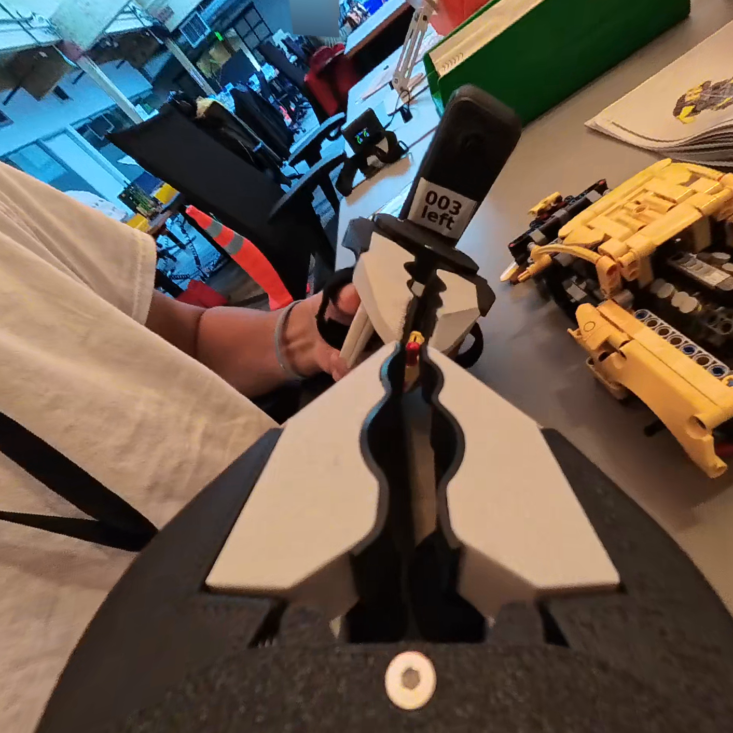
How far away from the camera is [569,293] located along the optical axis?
272 millimetres

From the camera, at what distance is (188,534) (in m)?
0.07

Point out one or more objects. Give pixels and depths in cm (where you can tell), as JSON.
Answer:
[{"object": "yellow connector", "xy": [416, 337]}, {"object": "half-built yellow car", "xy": [675, 304], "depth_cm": 18.7}, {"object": "grey table", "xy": [728, 514], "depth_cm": 15.1}, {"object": "green box", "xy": [567, 34], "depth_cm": 45.6}]

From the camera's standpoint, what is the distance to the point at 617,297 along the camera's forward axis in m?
0.20

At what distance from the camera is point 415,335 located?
154 millimetres

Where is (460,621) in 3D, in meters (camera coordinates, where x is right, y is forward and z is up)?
(0.048, 0.192, -0.126)

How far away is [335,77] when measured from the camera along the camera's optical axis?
9.437 feet

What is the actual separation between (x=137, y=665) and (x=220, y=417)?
31.1 cm

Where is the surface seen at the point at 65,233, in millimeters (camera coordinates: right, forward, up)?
(-223, 360, 99)

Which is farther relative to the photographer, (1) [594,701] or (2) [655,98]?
(2) [655,98]

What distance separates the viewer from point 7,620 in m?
0.21

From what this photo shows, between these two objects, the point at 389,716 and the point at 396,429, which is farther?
the point at 396,429

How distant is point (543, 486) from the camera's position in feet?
0.25

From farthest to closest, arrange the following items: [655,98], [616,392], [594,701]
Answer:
[655,98], [616,392], [594,701]

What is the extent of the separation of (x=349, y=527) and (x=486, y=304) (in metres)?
0.17

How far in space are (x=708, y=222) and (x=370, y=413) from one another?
0.671 ft

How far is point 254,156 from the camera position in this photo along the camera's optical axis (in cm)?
336.9

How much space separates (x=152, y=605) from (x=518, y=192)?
1.527 ft
